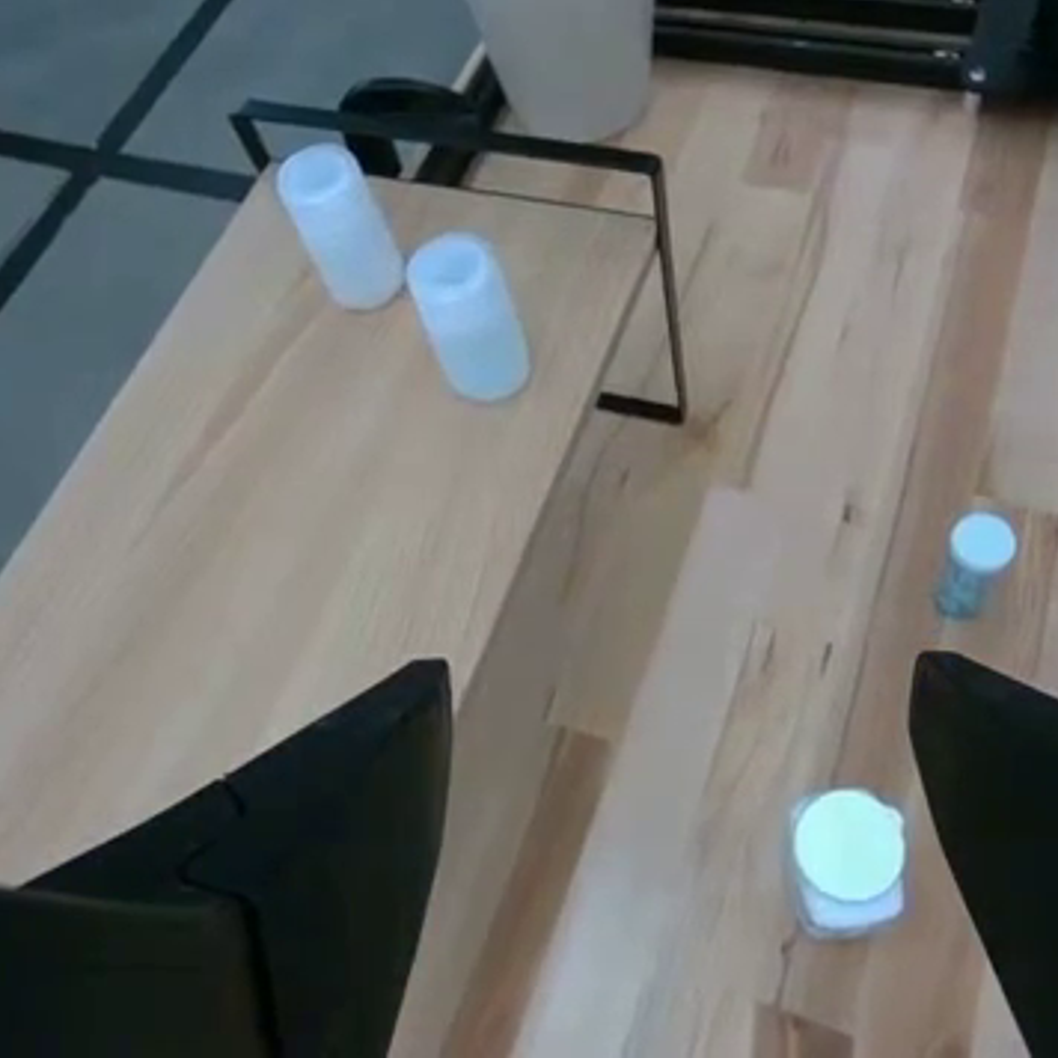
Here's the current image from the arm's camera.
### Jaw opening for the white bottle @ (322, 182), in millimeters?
Something like 33 mm.

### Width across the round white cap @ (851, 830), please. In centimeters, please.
3.9 cm wide.

